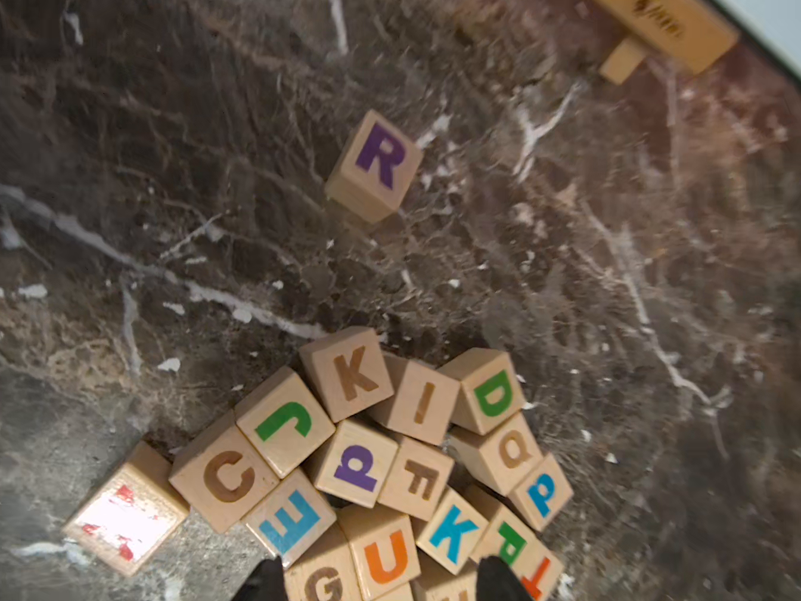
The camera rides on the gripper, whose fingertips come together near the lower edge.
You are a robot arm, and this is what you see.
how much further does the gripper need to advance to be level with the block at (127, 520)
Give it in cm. 4.0 cm
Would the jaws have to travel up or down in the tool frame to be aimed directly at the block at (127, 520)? down
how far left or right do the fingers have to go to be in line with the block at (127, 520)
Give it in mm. 88 mm left
